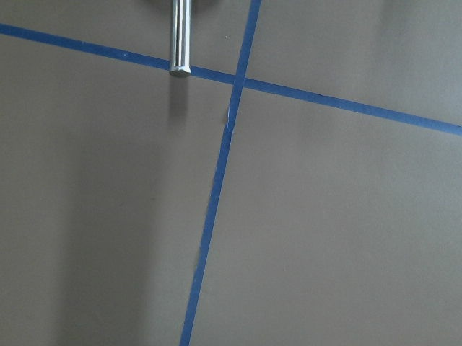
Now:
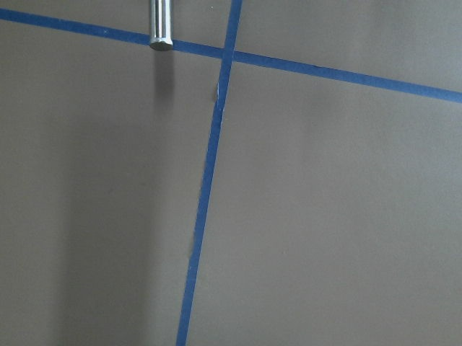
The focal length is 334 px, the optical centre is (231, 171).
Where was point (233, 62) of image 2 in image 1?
[244, 88]
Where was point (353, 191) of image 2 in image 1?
[351, 213]
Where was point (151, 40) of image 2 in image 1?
[172, 68]
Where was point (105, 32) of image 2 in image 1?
[125, 55]
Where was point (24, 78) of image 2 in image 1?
[46, 95]
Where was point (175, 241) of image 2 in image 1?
[181, 254]
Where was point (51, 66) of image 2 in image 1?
[72, 85]
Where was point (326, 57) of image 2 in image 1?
[330, 87]
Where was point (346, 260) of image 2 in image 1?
[343, 278]
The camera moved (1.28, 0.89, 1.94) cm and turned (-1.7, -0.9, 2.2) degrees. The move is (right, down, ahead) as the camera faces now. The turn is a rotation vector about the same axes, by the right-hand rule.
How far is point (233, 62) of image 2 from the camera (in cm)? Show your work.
In image 1: (244, 88)
Lens distortion: small
Corrected for the turn = (244, 88) rotated by (1.7, 0.9, -2.2) degrees = (246, 77)
Parallax in y = 77 − 62 = 15 px
Pixels from centre = 77 − 171 = -94 px
Depth = (focal length × move down − pixels from centre × move ahead) ÷ parallax = (334 × 0.89 − (-94) × 1.94) ÷ 15 = (297.26 − (-182.36)) ÷ 15 = 479.62 ÷ 15 = 32.0 cm
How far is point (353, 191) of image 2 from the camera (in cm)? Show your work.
In image 1: (351, 213)
Lens distortion: small
Corrected for the turn = (351, 213) rotated by (1.7, 0.9, -2.2) degrees = (358, 198)
Parallax in y = 198 − 191 = 7 px, too small to triangulate
Depth ≈ 33.9 cm
